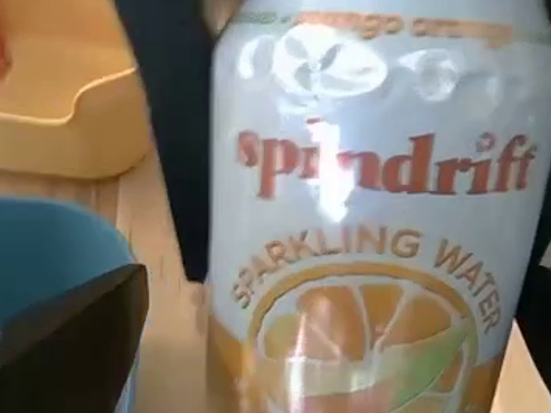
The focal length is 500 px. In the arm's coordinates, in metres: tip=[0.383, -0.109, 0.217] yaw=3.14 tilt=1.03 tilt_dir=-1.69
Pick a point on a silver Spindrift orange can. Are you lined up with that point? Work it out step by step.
Silver Spindrift orange can: at (374, 244)
Going straight down, the gripper lands at: (338, 288)
Offset right in the picture: about -0.005 m, ignoring height (the point only appears right of the landing spot because of the viewpoint)
Offset up in the picture: about -0.013 m, ignoring height (the point only appears above the landing spot because of the viewpoint)
Picture right, in the arm's axes = (cos(yaw), sin(yaw)) = (cos(3.14), sin(3.14)) = (-1.000, 0.002)
Picture up, in the arm's axes = (-sin(yaw), cos(yaw)) = (-0.002, -1.000)
Move = offset right * picture right + offset up * picture up = -0.005 * (-1.000, 0.002) + (-0.013) * (-0.002, -1.000) = (0.005, 0.013) m
Goal = tip + move = (0.383, -0.109) + (0.005, 0.013) = (0.388, -0.096) m
Distance to move = sqrt(0.005^2 + 0.013^2) = 0.014 m
Lined up (within 0.02 m)? 0.014 < 0.02, so yes
